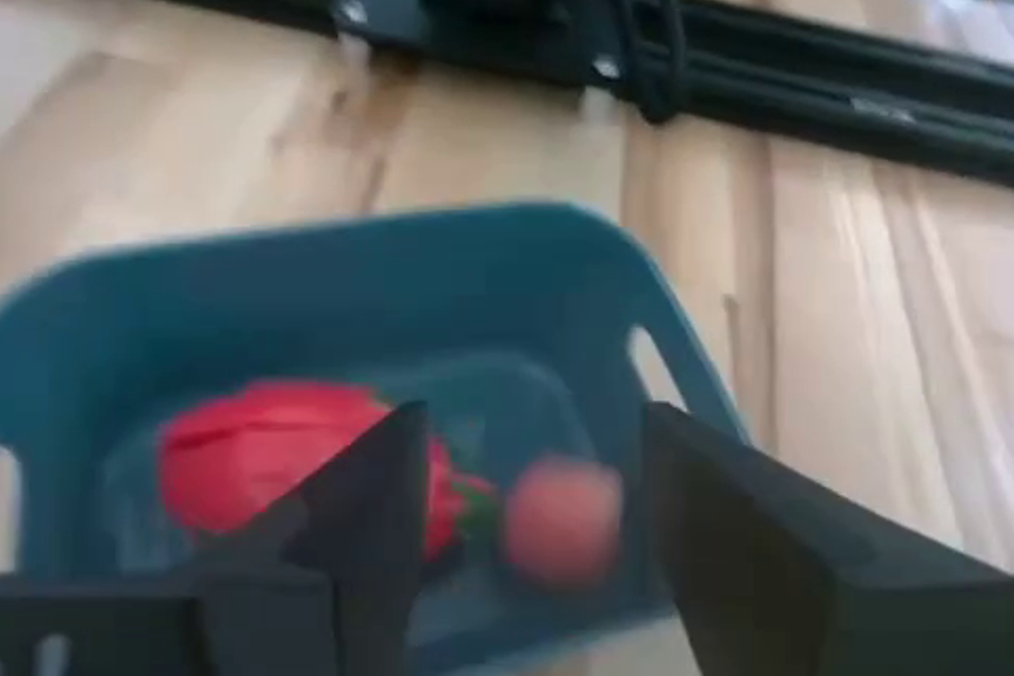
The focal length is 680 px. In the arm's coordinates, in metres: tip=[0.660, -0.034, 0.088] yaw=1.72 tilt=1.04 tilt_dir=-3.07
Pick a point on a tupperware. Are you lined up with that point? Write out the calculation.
Tupperware: pixel (64, 334)
Going straight down, the gripper lands at: (479, 586)
Offset right in the image ≈ -0.101 m
Offset up in the image ≈ 0.037 m
Image right, in the arm's axes = (cos(yaw), sin(yaw)) = (cos(1.72), sin(1.72)) = (-0.149, 0.989)
Image up, in the arm's axes = (-sin(yaw), cos(yaw)) = (-0.989, -0.149)
Move = offset right × image right + offset up × image up = -0.101 × (-0.149, 0.989) + 0.037 × (-0.989, -0.149) = (-0.022, -0.105) m
Goal = tip + move = (0.660, -0.034) + (-0.022, -0.105) = (0.638, -0.139) m
Distance to move = √((-0.022)² + (-0.105)²) = 0.107 m
Lined up (within 0.02 m)? 0.107 ≥ 0.02, so no
